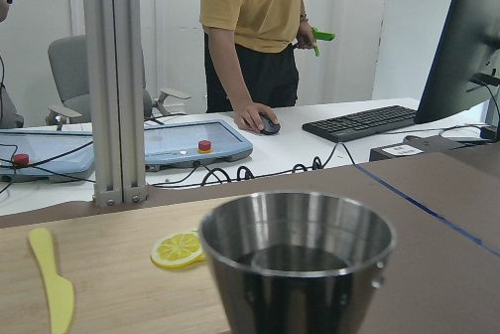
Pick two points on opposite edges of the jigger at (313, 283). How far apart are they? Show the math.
Physical span: about 4.0 cm
Edge pixels: (216, 283), (380, 283)
Span in pixels = 380 - 216 = 164 px
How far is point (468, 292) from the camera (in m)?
0.487
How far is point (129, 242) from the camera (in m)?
0.511
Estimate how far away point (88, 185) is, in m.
0.910
